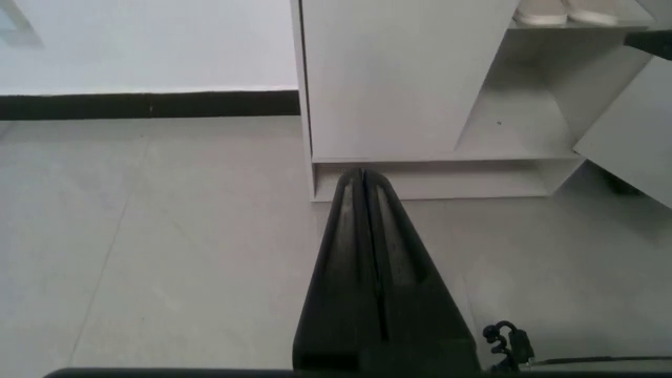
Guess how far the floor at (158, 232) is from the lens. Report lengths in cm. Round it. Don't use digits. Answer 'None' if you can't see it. Sixty-nine centimetres
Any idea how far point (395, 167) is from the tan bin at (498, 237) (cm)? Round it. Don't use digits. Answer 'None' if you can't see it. None
